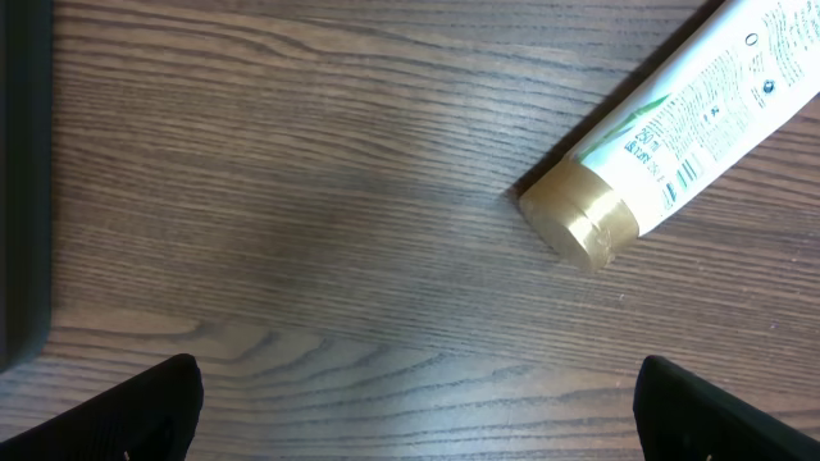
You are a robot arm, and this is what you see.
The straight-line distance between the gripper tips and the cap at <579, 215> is 4.3 inches.
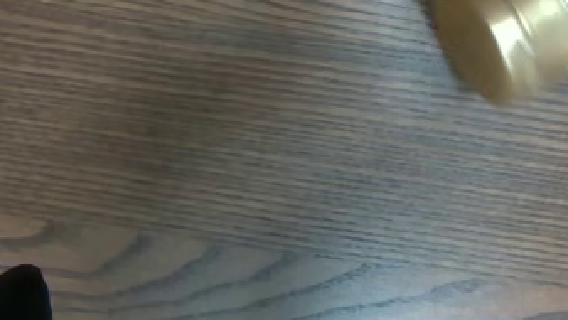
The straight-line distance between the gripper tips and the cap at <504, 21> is 4.6 inches.
